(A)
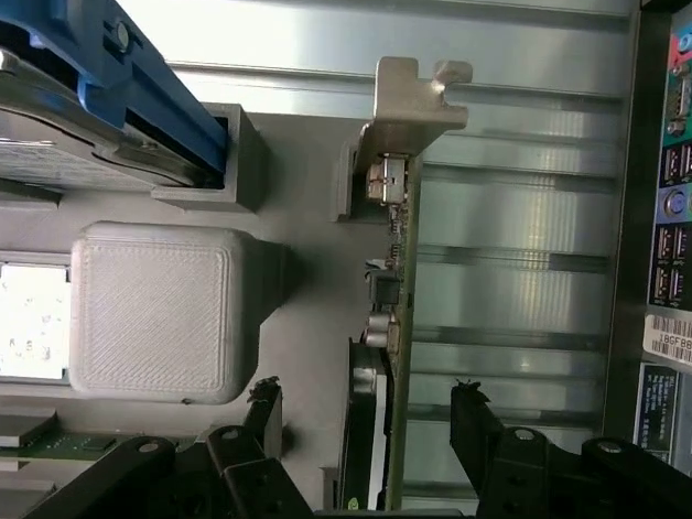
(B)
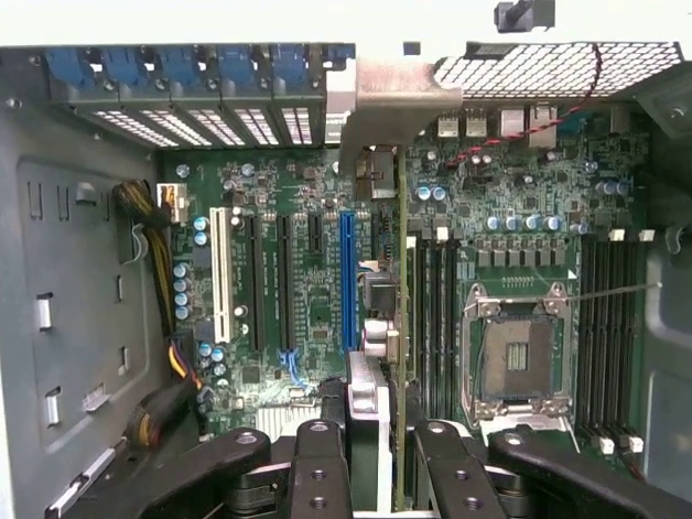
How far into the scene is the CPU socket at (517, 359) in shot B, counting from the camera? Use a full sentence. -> The estimated depth of the CPU socket at (517, 359) in shot B from the camera is 11.7 in.
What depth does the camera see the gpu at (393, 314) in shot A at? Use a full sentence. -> In camera coordinates, the gpu at (393, 314) in shot A has a depth of 5.3 in.
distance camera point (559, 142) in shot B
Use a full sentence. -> From the lens, point (559, 142) in shot B is about 11.4 in away.
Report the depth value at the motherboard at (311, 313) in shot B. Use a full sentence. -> The distance from the camera to the motherboard at (311, 313) in shot B is 11.4 in.
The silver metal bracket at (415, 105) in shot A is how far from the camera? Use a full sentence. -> In camera coordinates, the silver metal bracket at (415, 105) in shot A has a depth of 3.4 in.
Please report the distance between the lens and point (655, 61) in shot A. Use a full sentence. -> The distance from the camera to point (655, 61) in shot A is 7.7 in.
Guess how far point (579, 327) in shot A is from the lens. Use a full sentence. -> Point (579, 327) in shot A appears at a camera distance of 8.4 in.
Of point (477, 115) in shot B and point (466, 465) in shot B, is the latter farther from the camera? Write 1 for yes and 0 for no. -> 0
